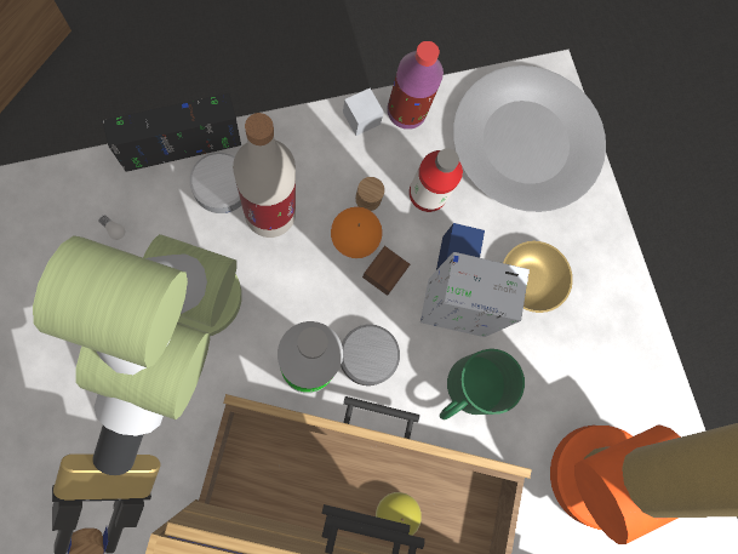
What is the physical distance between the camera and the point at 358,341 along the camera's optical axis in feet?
3.048

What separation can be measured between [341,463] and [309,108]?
1.760 ft

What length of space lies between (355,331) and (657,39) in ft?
5.752

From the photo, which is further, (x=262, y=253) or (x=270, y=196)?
(x=262, y=253)

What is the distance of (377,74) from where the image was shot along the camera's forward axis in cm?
201.4

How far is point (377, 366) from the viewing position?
3.033 feet

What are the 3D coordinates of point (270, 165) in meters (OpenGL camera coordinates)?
(-0.113, 0.129, -0.765)

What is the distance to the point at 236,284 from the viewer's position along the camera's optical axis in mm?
928

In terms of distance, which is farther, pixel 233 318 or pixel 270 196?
pixel 233 318

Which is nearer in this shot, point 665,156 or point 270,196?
point 270,196

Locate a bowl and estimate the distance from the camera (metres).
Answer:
(543,275), 1.012 metres

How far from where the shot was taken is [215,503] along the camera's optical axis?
88.8 centimetres

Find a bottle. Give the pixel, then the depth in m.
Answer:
(415,86), 0.921 m

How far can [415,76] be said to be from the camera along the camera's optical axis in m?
0.911

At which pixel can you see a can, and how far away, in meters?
[370, 354], 0.927 meters

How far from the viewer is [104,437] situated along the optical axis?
0.689 meters

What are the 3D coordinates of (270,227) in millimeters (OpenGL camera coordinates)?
(-138, 70, -931)

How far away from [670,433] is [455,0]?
165.9 centimetres

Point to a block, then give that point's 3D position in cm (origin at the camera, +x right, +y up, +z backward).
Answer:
(385,270), at (2.4, 0.9, -95.9)

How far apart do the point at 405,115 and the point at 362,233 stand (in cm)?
20.5

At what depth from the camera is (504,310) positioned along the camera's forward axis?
0.825 meters
